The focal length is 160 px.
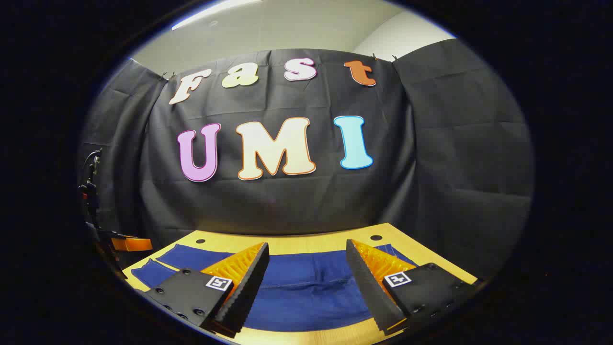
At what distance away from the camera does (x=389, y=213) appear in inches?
31.62

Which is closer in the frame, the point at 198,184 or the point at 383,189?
the point at 198,184

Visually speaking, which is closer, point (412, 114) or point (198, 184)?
point (198, 184)

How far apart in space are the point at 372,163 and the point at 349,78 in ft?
2.129

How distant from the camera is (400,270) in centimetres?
7.6

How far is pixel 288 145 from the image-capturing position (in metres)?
0.721

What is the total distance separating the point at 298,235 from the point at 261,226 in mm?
194

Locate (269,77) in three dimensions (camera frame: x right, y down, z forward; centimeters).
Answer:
(-22.4, -68.6, 73.6)

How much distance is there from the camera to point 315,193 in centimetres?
73.2

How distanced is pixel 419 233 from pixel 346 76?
128.9 cm

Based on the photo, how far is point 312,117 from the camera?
0.746 metres

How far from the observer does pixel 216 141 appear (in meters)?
0.672

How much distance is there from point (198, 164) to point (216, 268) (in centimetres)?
76.6

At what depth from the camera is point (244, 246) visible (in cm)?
61.0

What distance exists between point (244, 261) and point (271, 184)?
613mm

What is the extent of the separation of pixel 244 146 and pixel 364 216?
74.9 centimetres

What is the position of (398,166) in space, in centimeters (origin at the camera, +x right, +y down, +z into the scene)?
(54.4, -7.1, 79.6)

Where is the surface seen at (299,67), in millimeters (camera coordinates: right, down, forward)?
(-46, -806, 761)

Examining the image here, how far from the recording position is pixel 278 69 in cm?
74.4

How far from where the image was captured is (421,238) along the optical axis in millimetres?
756
